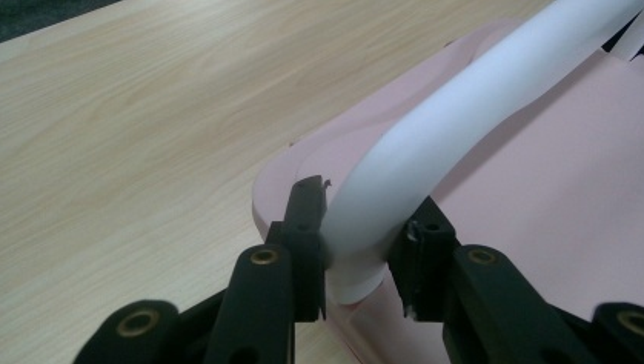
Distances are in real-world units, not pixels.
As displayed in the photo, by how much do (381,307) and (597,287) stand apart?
3.82 inches

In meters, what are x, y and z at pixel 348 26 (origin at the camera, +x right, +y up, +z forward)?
(0.030, 0.179, 0.384)

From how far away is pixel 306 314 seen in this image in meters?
0.077

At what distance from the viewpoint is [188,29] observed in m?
0.351

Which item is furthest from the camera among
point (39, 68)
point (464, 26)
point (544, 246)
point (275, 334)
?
point (464, 26)

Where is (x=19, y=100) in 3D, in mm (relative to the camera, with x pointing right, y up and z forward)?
(-276, 74, 303)

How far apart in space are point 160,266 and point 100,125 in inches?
5.69

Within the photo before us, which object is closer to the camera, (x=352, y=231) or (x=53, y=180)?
(x=352, y=231)

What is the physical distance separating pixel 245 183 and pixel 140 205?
92 millimetres

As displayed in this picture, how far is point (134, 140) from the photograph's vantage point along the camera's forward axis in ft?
1.011

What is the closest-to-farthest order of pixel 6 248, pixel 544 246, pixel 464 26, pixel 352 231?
pixel 352 231 < pixel 544 246 < pixel 6 248 < pixel 464 26

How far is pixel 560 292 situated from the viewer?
0.422ft

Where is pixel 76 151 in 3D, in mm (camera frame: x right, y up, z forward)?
(-220, 28, 297)

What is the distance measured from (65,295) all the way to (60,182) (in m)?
0.096

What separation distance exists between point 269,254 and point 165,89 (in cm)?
31.2

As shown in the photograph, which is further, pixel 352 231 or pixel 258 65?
pixel 258 65

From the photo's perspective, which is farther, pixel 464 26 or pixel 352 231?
pixel 464 26

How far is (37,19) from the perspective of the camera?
1006 mm

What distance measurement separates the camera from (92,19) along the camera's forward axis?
337mm

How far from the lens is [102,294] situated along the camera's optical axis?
0.267 m

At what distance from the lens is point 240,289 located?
61 mm

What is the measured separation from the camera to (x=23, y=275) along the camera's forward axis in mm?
263

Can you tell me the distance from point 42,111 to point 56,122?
17 millimetres
